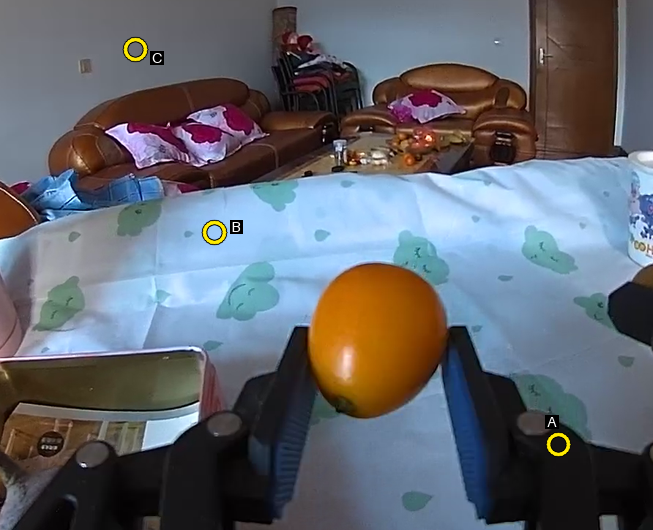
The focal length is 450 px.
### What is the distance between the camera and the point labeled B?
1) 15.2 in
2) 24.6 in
1) 15.2 in

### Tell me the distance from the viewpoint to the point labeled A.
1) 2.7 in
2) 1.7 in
1) 2.7 in

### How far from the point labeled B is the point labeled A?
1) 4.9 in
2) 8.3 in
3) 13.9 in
3) 13.9 in

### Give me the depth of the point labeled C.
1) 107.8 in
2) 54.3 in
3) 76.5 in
1) 107.8 in

